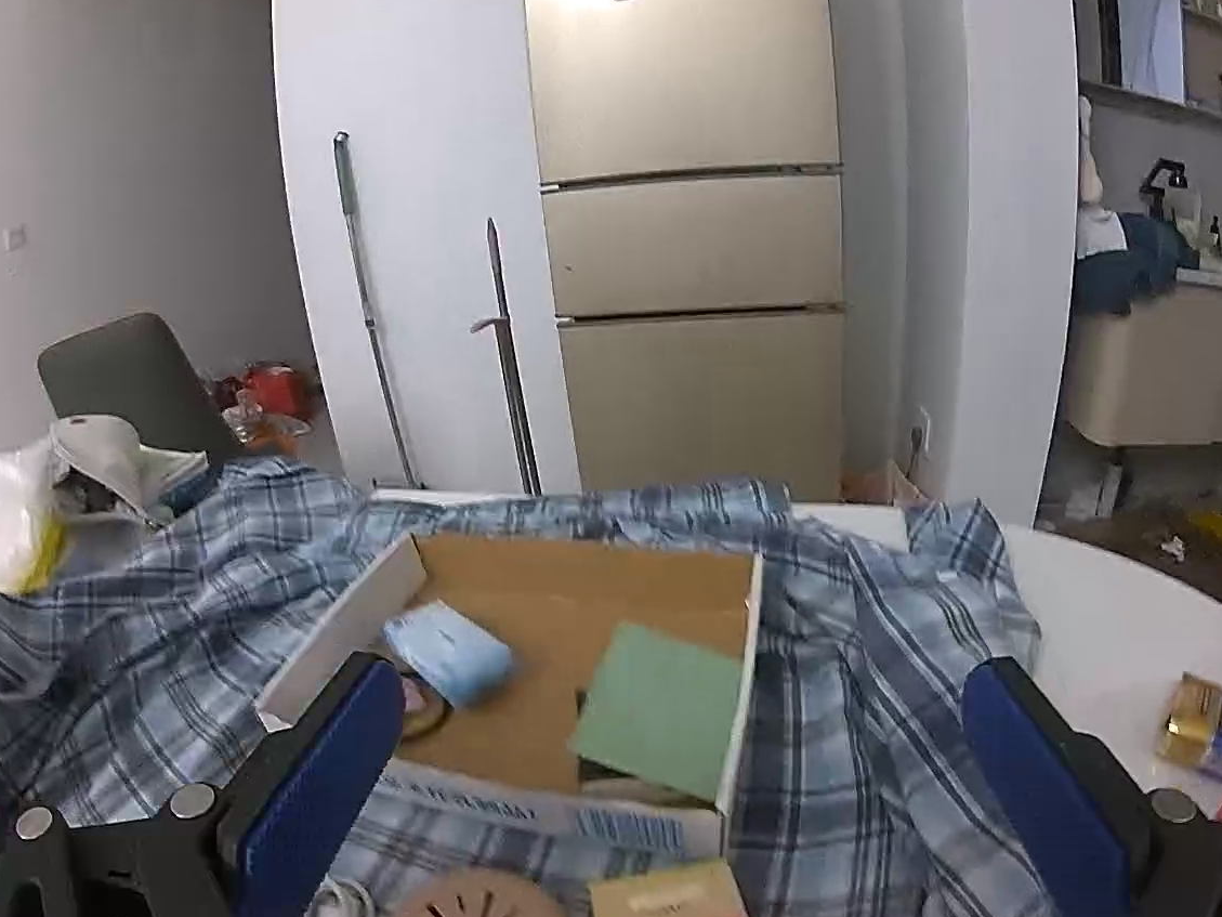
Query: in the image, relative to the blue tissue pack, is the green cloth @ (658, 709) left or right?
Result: right
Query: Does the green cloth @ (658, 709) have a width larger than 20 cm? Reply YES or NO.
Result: NO
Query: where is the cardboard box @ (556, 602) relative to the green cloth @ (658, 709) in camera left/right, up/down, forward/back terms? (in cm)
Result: 6.9 to the left, then 2.7 up, then 11.9 forward
